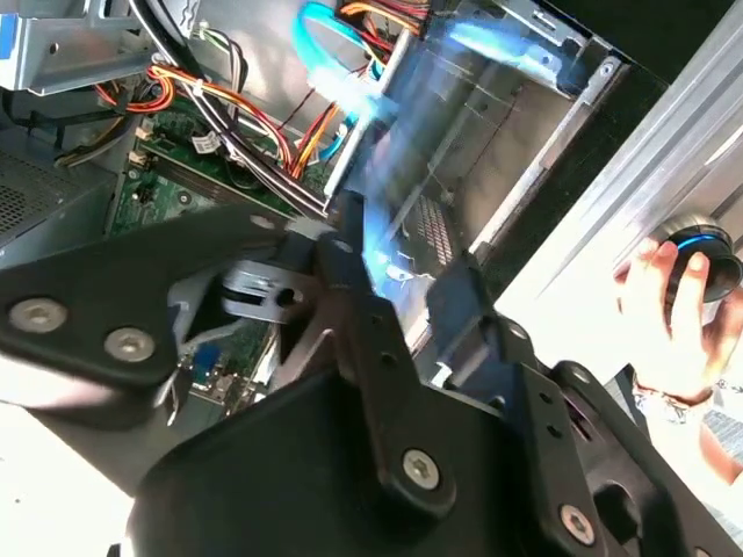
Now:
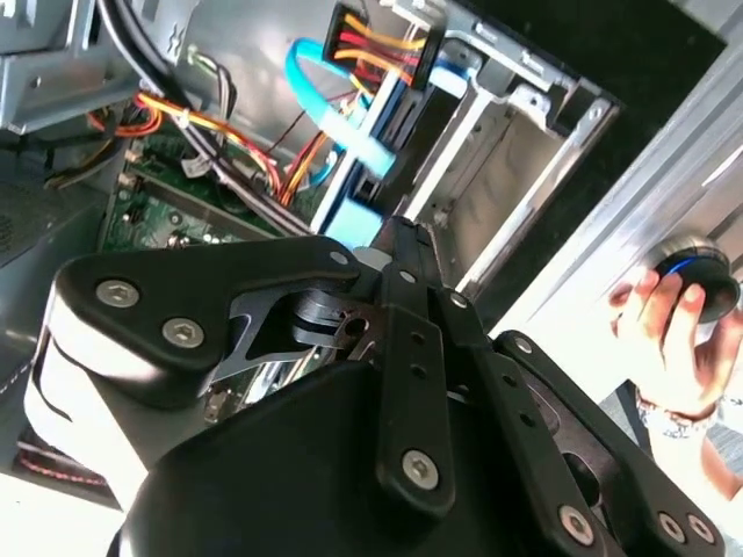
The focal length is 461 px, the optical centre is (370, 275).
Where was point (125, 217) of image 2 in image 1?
[134, 196]
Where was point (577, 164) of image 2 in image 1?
[588, 122]
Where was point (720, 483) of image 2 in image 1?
[720, 469]
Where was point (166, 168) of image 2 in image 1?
[176, 146]
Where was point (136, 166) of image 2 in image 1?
[146, 143]
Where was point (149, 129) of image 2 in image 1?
[160, 105]
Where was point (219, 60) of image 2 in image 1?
[231, 36]
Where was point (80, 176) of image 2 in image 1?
[90, 155]
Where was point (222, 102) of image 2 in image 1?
[234, 76]
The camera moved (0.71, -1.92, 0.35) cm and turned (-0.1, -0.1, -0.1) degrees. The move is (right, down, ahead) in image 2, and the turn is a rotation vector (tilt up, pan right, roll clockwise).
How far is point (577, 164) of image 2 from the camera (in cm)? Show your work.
Match in image 1: (588, 122)
Lens distortion: small
With the camera's turn undone = (588, 122) rotated by (0.1, 0.1, 0.1) degrees = (589, 121)
Parallax in y = 121 - 164 = -43 px
Pixels from centre = 121 - 275 = -154 px
Depth = (focal length * move down - pixels from centre * move ahead) / parallax = (461 * (-1.92) - (-154) * 0.35) / (-43) = (-885.12 - (-53.9)) / (-43) = -831.22 / (-43) = 19.3 cm
